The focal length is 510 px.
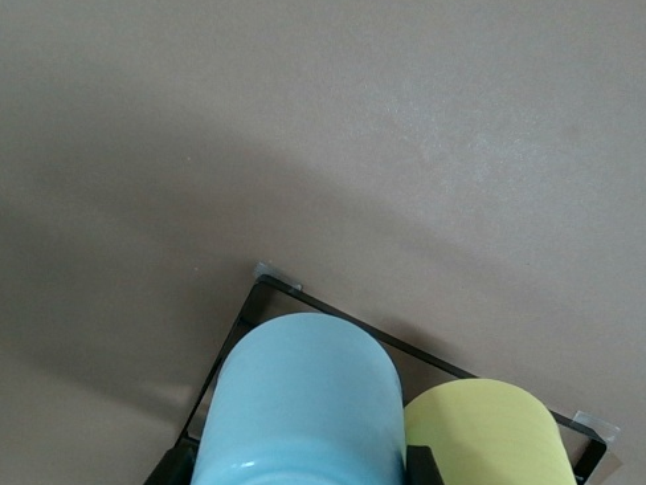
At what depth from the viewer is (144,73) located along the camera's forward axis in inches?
10.37

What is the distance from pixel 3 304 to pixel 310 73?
20.9 centimetres

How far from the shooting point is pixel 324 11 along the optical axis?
25.9 cm

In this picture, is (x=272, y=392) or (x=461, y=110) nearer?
(x=272, y=392)

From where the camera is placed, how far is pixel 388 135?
0.270 m

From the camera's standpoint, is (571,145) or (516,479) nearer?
(516,479)

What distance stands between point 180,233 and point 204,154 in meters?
0.044

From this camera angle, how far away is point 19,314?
0.935 ft

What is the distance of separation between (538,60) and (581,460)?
23.4cm

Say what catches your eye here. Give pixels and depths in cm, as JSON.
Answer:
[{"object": "light blue cup", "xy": [303, 469], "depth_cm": 12.0}]

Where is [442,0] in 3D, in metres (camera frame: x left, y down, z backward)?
(-0.059, -0.119, -0.259)

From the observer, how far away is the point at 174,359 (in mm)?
291

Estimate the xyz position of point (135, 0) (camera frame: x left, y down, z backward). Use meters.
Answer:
(0.091, -0.117, -0.257)

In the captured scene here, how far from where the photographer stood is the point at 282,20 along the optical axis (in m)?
0.260

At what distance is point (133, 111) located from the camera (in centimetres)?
26.7

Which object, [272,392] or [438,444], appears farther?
[438,444]

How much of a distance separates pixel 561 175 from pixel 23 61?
283 mm

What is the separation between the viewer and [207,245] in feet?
0.917
